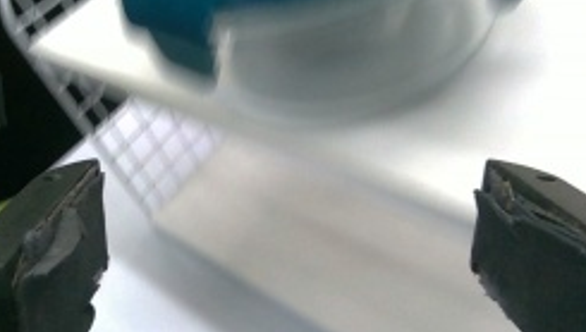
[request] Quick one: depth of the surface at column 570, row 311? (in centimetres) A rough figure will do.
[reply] 8cm or so.
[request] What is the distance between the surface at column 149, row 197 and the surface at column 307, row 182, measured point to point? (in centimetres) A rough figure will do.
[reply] About 16cm, straight-line.
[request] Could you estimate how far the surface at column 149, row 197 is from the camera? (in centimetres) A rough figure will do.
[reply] I'd say 49cm.
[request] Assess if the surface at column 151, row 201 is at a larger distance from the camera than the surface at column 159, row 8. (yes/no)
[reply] Yes
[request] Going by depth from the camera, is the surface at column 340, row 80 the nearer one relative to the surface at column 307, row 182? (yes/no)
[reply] Yes
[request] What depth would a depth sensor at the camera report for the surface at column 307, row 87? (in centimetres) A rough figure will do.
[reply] Close to 20cm.
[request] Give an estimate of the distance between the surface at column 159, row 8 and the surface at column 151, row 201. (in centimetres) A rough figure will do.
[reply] It comes to 35cm.
